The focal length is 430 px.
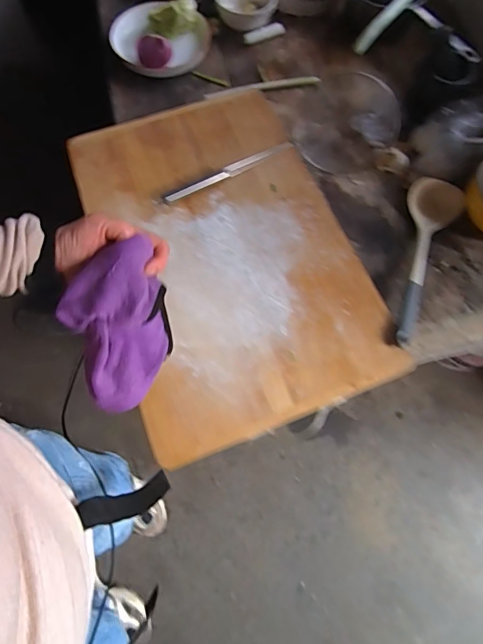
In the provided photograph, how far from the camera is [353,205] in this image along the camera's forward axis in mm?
736

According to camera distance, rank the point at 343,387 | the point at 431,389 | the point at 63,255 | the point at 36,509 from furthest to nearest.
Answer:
the point at 431,389, the point at 343,387, the point at 63,255, the point at 36,509

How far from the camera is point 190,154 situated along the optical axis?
74.3 centimetres

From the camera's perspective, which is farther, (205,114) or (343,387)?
(205,114)

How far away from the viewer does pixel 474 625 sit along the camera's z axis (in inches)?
46.68

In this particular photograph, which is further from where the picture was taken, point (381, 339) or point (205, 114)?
point (205, 114)

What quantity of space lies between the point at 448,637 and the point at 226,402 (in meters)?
0.974

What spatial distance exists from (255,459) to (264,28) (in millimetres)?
1090

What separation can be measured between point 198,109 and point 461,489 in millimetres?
1197

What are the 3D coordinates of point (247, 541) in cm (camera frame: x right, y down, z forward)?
(0.9, 54.5, 120.3)

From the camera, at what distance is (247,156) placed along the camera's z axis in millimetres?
733

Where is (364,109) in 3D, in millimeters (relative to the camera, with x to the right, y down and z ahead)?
(238, -413, 788)

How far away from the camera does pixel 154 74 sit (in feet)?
2.622

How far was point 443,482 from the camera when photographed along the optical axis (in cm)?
128.6

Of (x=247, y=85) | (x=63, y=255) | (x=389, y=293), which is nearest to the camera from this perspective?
(x=63, y=255)

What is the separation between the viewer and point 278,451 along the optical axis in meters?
1.276

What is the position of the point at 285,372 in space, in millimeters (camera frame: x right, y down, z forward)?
(60, 66, 625)

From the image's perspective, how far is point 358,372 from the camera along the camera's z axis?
2.077 ft

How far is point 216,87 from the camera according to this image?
81.7 centimetres

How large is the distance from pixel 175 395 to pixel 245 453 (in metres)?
0.719

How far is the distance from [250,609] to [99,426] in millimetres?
584

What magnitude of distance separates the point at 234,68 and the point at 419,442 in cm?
110.8

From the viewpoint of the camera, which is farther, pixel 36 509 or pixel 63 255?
pixel 63 255
